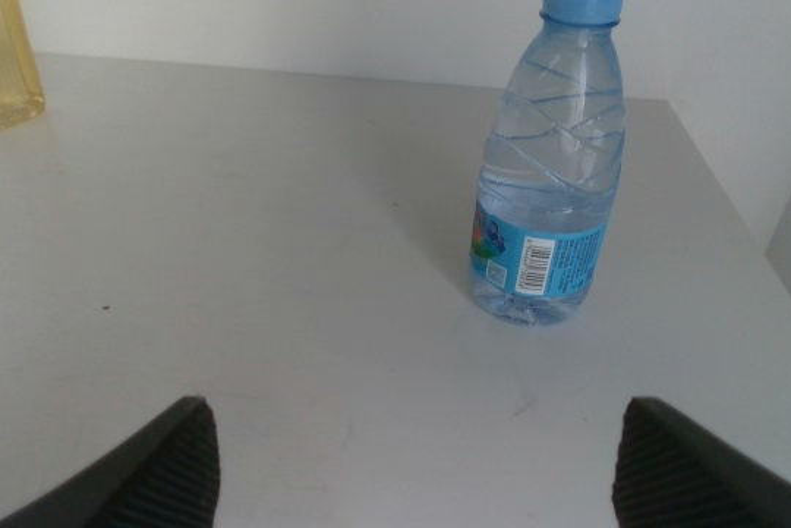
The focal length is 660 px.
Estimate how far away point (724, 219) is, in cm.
44.2
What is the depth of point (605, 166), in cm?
28.8
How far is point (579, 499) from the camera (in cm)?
26.1
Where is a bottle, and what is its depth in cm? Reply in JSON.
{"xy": [551, 169], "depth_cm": 28.5}
